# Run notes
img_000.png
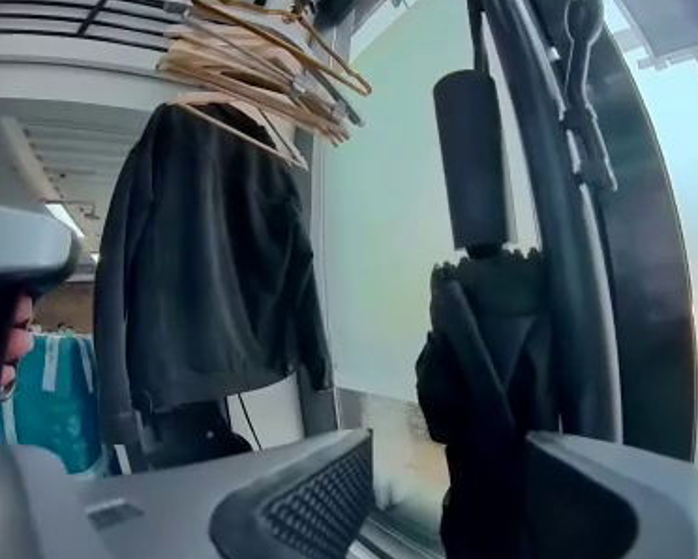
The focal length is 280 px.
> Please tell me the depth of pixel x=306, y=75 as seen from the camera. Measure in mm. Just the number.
514
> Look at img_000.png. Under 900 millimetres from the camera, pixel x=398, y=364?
Yes
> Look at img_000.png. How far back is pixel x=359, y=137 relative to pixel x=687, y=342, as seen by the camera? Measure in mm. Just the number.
725
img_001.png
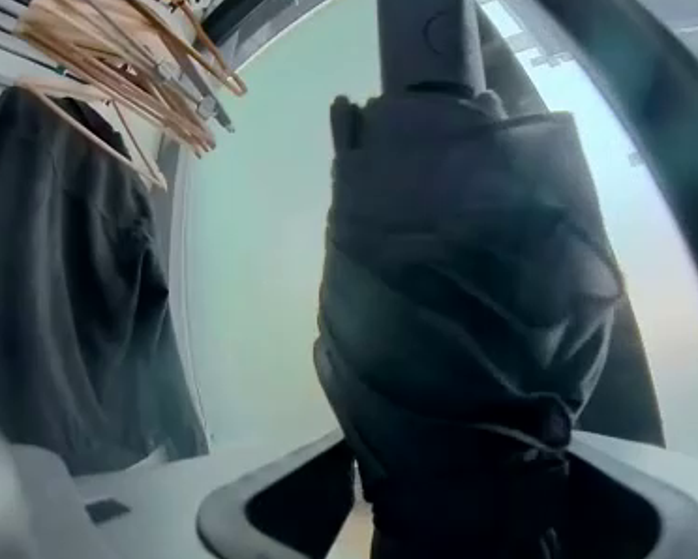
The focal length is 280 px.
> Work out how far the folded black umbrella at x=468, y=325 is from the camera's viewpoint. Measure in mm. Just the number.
55
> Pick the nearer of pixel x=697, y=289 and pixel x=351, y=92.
pixel x=697, y=289
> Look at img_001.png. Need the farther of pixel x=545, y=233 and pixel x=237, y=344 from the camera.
pixel x=237, y=344
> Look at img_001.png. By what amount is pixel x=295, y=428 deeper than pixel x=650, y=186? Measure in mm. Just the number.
330
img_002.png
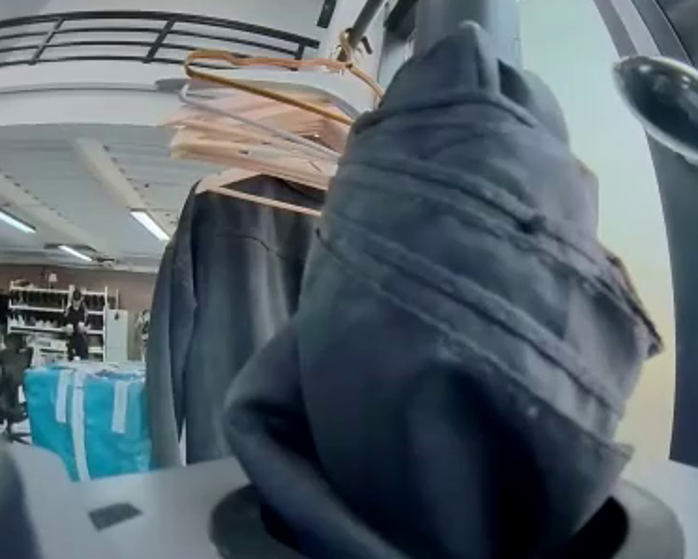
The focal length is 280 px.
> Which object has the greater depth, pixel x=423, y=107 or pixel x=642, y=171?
pixel x=642, y=171
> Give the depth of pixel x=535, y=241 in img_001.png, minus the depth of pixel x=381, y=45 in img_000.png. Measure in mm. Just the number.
-792
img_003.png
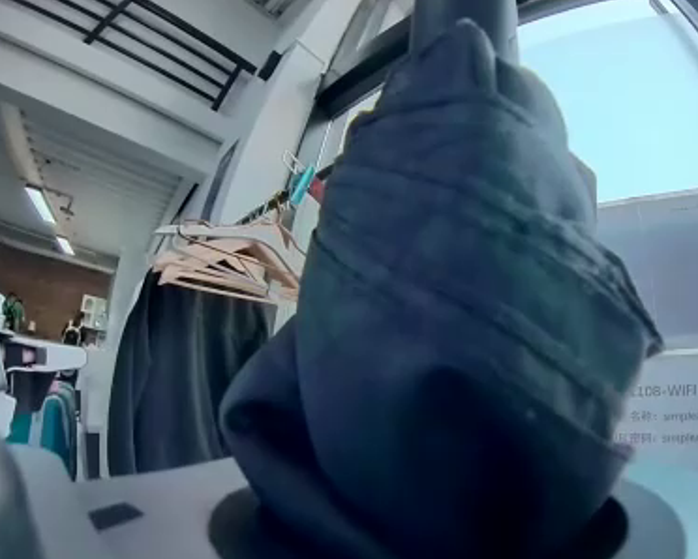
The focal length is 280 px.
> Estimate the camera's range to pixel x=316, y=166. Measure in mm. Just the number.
1484
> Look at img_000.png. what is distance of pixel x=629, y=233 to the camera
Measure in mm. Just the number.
230
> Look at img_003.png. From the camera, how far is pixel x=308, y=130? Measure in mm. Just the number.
1464
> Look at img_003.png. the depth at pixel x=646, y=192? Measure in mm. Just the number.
332
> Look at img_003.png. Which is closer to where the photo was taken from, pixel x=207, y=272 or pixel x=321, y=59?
pixel x=207, y=272
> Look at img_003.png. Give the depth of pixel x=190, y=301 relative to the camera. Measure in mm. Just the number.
754
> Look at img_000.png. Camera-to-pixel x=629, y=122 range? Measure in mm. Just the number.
225
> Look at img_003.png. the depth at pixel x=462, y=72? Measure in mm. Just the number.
69
